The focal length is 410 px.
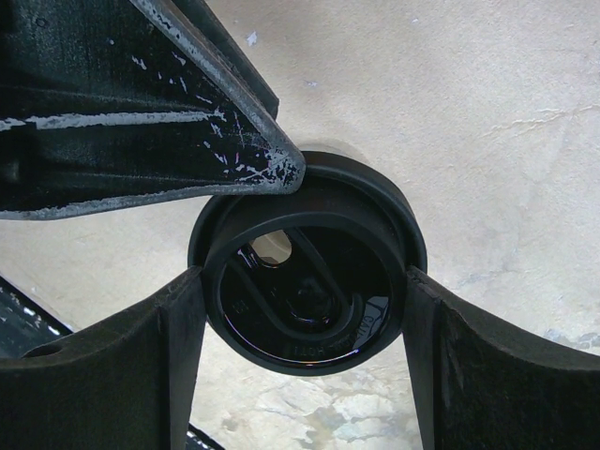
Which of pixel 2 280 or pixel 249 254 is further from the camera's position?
pixel 2 280

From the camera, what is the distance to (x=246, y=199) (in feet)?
0.443

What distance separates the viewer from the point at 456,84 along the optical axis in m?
0.208

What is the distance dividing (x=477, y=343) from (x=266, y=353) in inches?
3.70

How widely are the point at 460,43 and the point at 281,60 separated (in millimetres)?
90

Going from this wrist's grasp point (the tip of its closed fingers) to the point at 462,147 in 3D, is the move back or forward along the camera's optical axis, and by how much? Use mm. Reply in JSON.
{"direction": "forward", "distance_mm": 70}

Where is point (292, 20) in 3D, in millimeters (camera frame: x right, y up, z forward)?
(-3, 102, 203)

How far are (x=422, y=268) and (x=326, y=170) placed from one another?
5.0cm

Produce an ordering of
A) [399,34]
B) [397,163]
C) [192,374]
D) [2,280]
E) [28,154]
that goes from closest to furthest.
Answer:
[28,154]
[192,374]
[399,34]
[397,163]
[2,280]

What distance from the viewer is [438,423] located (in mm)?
103

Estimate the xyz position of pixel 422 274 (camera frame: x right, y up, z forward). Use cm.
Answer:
(3.9, -1.6, 13.0)

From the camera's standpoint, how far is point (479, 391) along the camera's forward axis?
79 mm

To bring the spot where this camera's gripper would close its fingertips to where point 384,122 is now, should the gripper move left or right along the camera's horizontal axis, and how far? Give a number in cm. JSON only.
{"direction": "right", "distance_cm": 4.4}

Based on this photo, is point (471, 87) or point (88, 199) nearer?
point (88, 199)

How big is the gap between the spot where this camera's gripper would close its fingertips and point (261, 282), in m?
0.017

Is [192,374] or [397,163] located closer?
[192,374]

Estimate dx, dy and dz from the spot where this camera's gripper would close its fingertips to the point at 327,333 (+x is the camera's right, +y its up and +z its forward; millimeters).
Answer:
(9, -22, 1)

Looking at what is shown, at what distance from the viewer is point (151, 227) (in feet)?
0.833

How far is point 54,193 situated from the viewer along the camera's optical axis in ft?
0.318

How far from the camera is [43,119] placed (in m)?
0.086

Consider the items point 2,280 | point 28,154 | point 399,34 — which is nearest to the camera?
point 28,154

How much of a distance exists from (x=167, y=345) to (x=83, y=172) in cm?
4.7

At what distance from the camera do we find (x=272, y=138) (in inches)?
4.22

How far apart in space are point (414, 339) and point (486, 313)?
0.037 metres

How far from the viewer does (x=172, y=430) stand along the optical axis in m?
0.106

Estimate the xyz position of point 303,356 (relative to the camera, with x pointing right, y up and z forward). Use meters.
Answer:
(0.001, -0.051, 0.156)

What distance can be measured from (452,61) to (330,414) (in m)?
0.251
